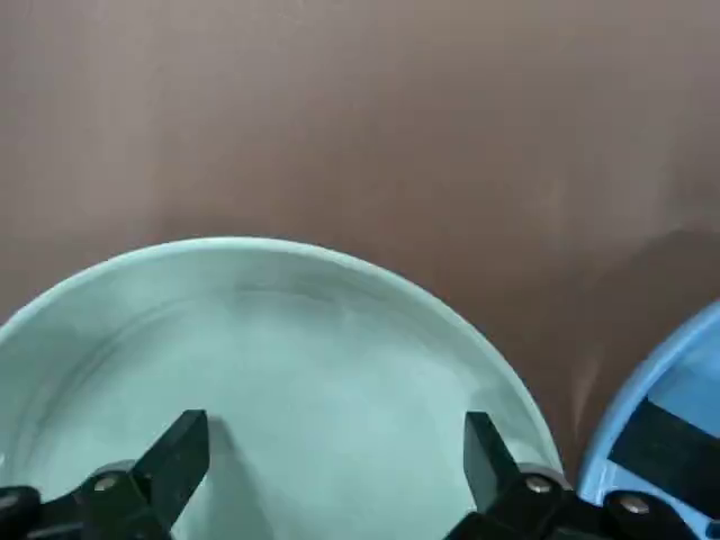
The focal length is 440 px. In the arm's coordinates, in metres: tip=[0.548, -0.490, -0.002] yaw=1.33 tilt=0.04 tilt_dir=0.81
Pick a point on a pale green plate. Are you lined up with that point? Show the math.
Pale green plate: pixel (335, 377)
Where the gripper would land: (338, 417)
Offset right in the image: about 0.000 m
Offset up in the image: about 0.021 m
Image right, in the arm's axes = (cos(yaw), sin(yaw)) = (cos(1.33), sin(1.33)) = (0.238, 0.971)
Image up, in the arm's axes = (-sin(yaw), cos(yaw)) = (-0.971, 0.238)
Move = offset right * image right + offset up * image up = 0.000 * (0.238, 0.971) + 0.021 * (-0.971, 0.238) = (-0.020, 0.005) m
Target = tip + move = (0.548, -0.490) + (-0.020, 0.005) = (0.528, -0.485) m
Length of the move = sqrt((-0.020)^2 + 0.005^2) = 0.021 m
Lined up (within 0.02 m)? 0.021 >= 0.02, so no
